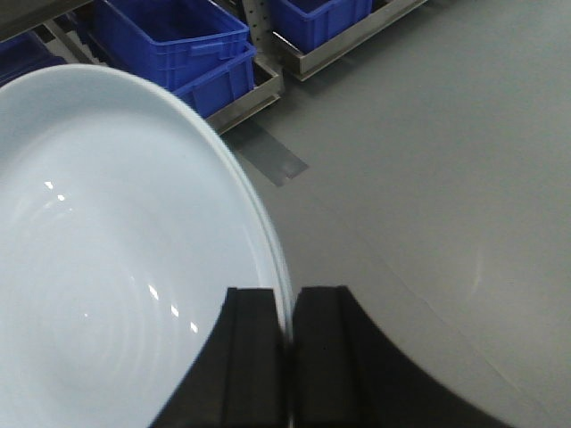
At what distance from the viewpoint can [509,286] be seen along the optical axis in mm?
1169

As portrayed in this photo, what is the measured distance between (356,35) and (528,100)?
0.67 metres

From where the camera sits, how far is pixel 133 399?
0.563 ft

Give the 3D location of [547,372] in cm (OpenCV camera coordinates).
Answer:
(60.7, 40.2, 102.7)

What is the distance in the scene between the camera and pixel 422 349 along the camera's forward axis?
111.7cm

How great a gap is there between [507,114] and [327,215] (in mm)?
735

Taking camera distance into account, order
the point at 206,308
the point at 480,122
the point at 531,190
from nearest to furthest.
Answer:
the point at 206,308, the point at 531,190, the point at 480,122

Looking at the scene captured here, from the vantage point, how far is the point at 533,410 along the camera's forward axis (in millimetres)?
985

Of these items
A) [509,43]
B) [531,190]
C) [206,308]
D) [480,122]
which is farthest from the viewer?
[509,43]

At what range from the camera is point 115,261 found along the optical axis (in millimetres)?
191

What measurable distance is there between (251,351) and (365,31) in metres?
1.80

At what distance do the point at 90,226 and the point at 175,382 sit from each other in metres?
0.08

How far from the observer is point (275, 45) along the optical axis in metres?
1.68

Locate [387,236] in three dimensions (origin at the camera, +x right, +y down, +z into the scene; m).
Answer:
(0.313, 0.115, 1.347)

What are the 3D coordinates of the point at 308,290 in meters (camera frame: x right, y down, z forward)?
(0.006, 0.025, 0.123)

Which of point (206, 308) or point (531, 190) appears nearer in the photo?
point (206, 308)

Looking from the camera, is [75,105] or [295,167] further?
[295,167]

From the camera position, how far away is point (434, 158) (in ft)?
4.90

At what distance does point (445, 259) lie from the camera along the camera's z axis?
1259 mm

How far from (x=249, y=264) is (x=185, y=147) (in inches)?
1.98

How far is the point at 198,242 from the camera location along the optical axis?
17.1 cm

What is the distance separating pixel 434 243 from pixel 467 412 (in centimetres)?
129.6

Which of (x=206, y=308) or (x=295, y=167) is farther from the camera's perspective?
(x=295, y=167)
